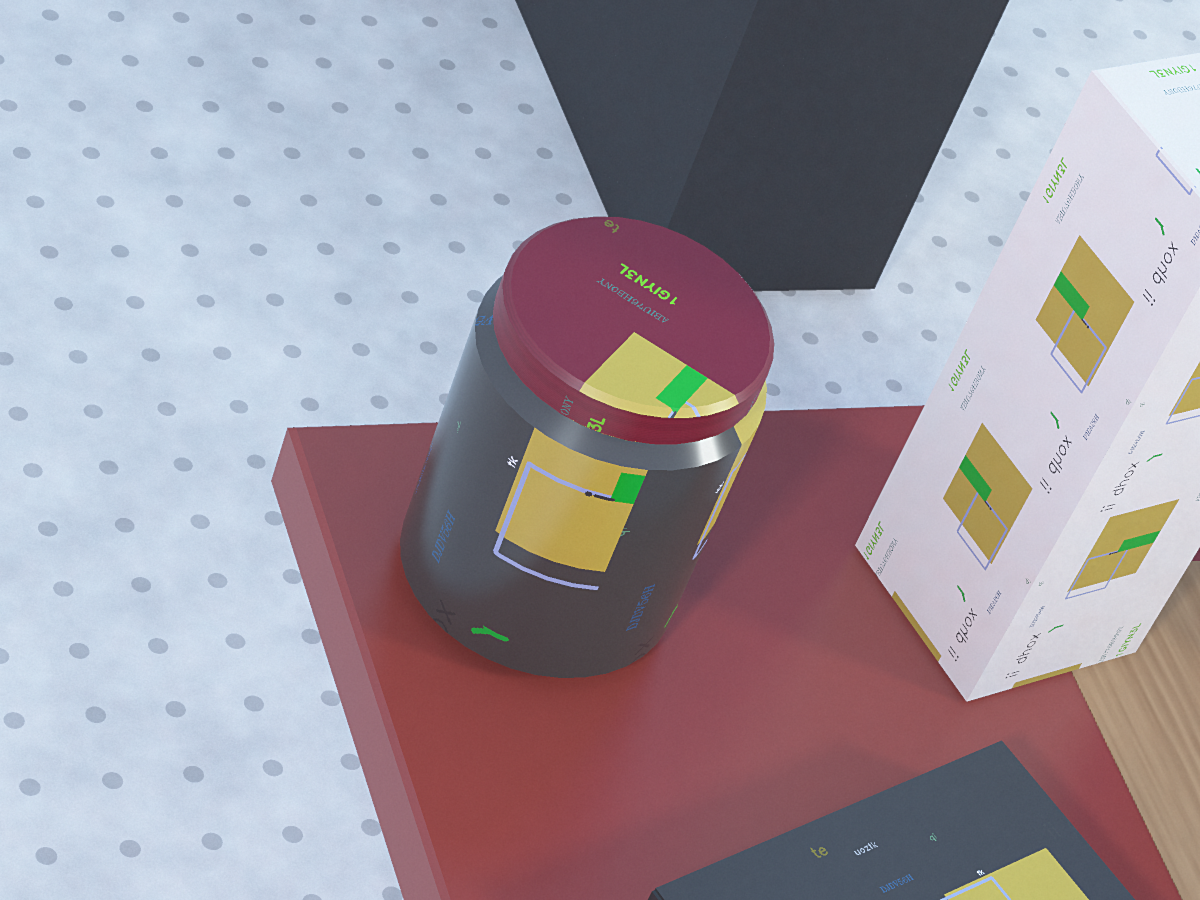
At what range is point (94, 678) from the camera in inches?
71.45

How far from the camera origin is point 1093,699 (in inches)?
41.45

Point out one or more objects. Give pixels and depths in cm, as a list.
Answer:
- jar (586, 446): 92.0 cm

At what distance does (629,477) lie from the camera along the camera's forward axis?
3.034ft

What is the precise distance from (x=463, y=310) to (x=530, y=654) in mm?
1141

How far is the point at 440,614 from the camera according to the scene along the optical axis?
98.6cm

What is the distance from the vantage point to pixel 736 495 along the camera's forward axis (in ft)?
3.519

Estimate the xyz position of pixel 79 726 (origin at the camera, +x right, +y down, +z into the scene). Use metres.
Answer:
(-0.286, 0.152, 1.789)

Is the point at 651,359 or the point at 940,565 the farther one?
the point at 940,565

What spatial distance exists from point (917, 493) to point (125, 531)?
37.00 inches

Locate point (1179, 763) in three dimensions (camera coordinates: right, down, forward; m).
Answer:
(0.186, 0.101, 1.044)

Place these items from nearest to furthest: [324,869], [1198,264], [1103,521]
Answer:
[1198,264]
[1103,521]
[324,869]

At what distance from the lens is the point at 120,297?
6.653ft

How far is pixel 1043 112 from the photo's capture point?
243.6 cm

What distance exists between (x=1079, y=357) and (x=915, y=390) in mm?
1222

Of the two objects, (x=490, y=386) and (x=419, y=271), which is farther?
(x=419, y=271)

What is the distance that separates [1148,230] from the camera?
36.28 inches

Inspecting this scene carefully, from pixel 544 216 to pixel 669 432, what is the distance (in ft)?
4.219
